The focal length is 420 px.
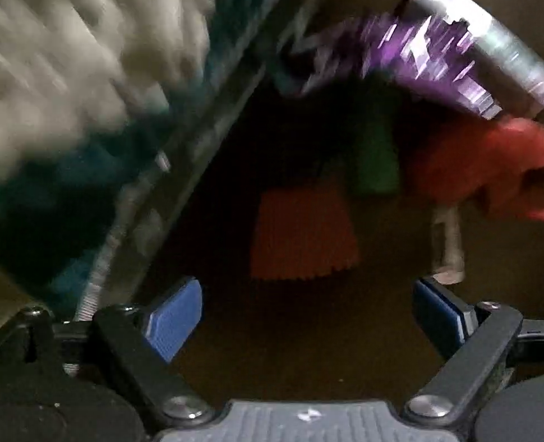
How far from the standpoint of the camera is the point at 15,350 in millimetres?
78

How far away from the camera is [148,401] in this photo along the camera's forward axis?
0.066 m

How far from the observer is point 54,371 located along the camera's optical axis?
0.222 feet

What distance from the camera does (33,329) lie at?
0.281ft

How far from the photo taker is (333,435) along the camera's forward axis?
0.058 m

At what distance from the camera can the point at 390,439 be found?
0.180ft

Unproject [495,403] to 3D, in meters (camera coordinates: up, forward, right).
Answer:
(-0.031, 0.057, 0.035)

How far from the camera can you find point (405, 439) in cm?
5.4

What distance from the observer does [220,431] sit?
0.195 feet

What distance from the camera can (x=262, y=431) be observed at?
0.059 metres

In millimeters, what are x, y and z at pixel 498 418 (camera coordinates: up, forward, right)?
(-32, 54, 34)
